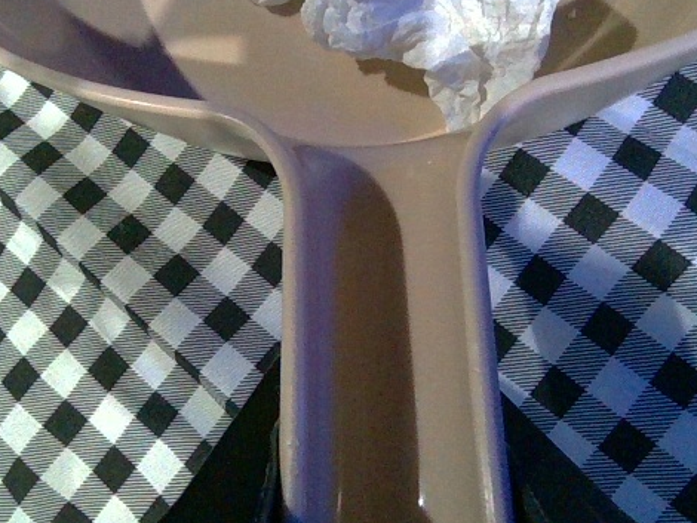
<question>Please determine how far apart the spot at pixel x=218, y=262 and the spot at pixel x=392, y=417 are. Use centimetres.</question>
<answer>9.2</answer>
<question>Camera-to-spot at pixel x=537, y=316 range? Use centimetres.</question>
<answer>15.7</answer>
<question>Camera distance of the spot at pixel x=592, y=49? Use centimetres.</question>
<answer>14.8</answer>
